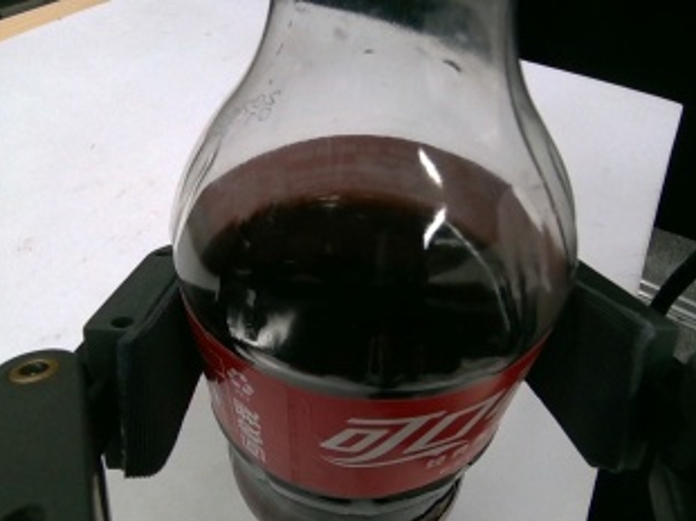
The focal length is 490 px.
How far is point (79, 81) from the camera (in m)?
0.36
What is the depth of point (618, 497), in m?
0.17
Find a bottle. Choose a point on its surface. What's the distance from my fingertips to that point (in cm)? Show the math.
Where the fingertips would meet: at (365, 297), depth ≈ 11.2 cm
Bottle: at (376, 230), depth ≈ 6.6 cm
Forward = object depth - fingertip depth = 6.6 - 11.2 = -4.6 cm
Right of the fingertips ≈ -0.3 cm
Down from the fingertips ≈ -1.2 cm
Straight-line distance = sqrt(forward^2 + right^2 + down^2) = sqrt((-4.6)^2 + (-0.3)^2 + (-1.2)^2) = 4.8 cm
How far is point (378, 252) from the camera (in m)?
0.07
